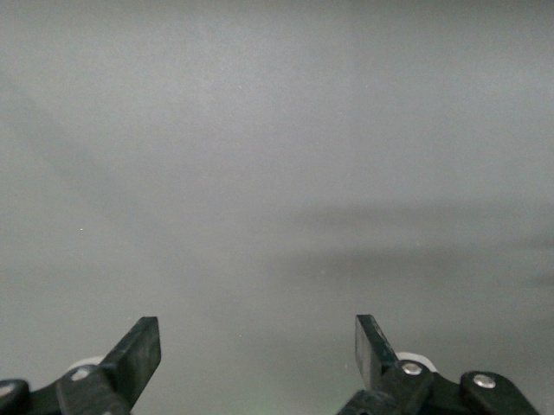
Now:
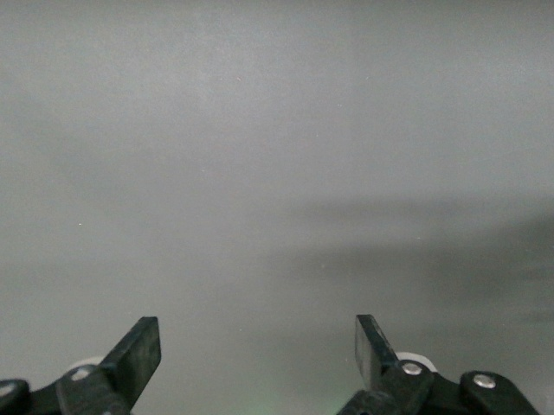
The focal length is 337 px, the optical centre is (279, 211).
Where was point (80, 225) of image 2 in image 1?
[81, 230]
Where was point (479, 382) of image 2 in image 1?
on the gripper
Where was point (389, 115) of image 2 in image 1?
[388, 123]
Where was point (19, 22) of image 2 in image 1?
[24, 30]
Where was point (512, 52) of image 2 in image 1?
[509, 62]
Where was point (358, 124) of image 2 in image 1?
[358, 132]
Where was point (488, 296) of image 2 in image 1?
[487, 303]
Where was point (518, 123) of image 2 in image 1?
[516, 131]
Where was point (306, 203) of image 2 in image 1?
[306, 209]
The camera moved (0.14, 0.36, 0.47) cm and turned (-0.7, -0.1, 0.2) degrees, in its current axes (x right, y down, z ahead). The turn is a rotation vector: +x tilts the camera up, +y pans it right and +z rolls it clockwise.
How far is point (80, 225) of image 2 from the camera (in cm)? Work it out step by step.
In image 1: (81, 230)
Lens distortion: small
With the camera's turn undone = (81, 230) rotated by (0.7, 0.1, -0.2) degrees = (82, 227)
Shift in x = 82 - 80 = 2 px, too small to triangulate
Depth by eye ≈ 54.0 cm
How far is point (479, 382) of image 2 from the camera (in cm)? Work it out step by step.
In image 1: it moves with the camera, so can't triangulate
Depth by eye ≈ 9.5 cm
